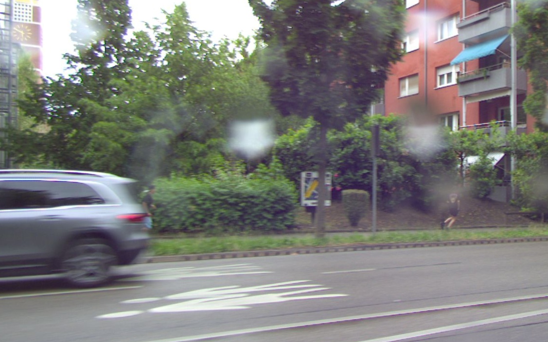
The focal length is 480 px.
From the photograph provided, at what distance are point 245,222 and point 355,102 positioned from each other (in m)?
4.92

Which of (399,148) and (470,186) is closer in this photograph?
(399,148)

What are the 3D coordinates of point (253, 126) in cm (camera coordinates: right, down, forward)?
(-105, -235, 2644)

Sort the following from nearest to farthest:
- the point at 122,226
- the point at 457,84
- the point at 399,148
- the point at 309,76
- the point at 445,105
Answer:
the point at 122,226, the point at 309,76, the point at 399,148, the point at 457,84, the point at 445,105

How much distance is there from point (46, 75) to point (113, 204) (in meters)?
30.2

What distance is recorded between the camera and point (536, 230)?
13772 millimetres

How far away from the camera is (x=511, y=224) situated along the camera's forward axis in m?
14.1

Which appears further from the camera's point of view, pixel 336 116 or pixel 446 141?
pixel 446 141

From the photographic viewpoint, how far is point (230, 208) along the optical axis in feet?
46.7

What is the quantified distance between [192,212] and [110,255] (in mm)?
1344

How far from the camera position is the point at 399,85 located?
102 ft

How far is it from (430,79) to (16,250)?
83.8ft

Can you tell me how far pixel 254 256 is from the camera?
10.6 meters

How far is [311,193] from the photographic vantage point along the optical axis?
14986mm

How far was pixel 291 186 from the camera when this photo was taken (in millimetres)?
15546

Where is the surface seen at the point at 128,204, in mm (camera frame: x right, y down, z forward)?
(-2186, 492, 7687)

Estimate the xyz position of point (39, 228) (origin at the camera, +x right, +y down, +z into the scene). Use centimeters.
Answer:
(-324, 77, 724)

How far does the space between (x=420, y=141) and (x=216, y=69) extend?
39.6 feet

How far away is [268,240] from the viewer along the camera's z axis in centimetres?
1158

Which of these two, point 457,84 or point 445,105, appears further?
point 445,105

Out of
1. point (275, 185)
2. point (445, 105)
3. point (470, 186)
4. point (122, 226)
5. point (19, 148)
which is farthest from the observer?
point (19, 148)

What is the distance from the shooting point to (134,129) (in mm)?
26868

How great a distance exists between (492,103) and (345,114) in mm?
16462
